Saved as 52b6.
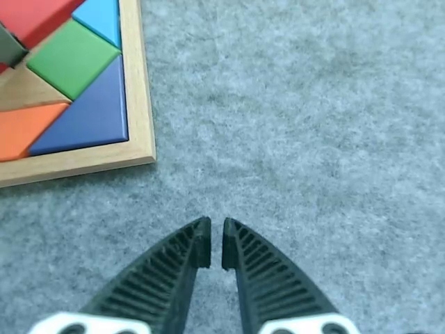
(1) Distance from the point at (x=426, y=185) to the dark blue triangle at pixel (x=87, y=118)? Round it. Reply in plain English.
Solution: Straight line: 17 cm.
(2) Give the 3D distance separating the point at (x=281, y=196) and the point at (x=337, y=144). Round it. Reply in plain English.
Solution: I'd say 4 cm.
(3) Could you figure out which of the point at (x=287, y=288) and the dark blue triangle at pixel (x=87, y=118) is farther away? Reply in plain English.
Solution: The dark blue triangle at pixel (x=87, y=118) is further away.
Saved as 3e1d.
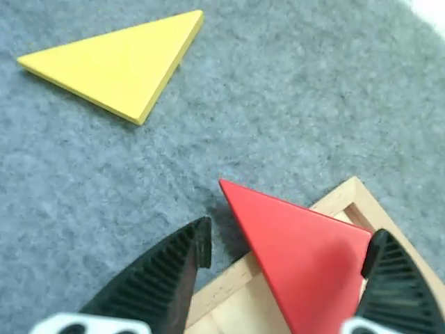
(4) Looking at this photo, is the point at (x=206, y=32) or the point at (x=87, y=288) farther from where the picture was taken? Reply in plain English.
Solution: The farther one is the point at (x=206, y=32).
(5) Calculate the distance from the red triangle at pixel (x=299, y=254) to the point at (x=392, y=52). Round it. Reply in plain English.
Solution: That's roughly 14 cm.
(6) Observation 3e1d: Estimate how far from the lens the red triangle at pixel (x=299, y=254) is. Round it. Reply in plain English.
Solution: Maybe 13 cm.
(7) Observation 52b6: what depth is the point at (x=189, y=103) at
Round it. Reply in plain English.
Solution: Around 17 cm.
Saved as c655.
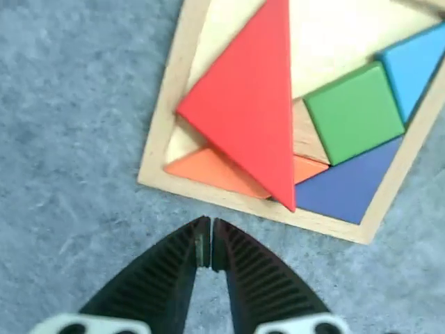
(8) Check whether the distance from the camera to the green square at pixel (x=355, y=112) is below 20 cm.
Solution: yes
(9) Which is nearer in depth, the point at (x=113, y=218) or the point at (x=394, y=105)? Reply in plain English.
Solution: The point at (x=394, y=105), I think.
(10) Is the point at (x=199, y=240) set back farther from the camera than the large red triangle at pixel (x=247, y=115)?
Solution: no
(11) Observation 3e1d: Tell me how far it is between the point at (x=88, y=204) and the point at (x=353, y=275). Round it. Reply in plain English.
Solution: 13 cm
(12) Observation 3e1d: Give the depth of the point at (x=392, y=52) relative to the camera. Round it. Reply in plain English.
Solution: It's roughly 19 cm from the lens.
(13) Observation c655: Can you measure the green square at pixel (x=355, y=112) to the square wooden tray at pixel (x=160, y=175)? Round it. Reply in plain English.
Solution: About 9 cm, straight-line.
